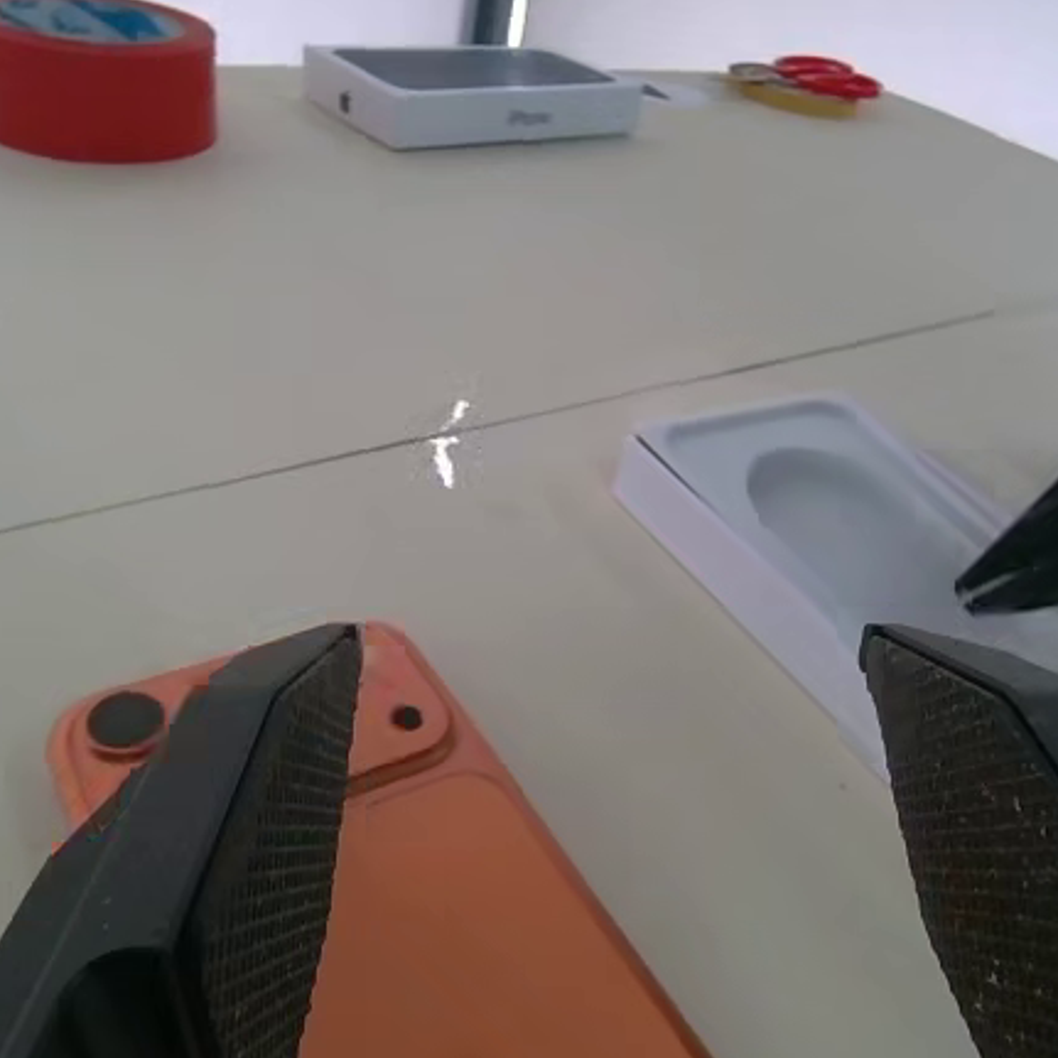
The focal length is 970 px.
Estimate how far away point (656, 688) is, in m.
0.238
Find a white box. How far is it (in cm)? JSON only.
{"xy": [416, 99], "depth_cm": 51.2}
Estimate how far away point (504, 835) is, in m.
0.185
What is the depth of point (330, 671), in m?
0.092
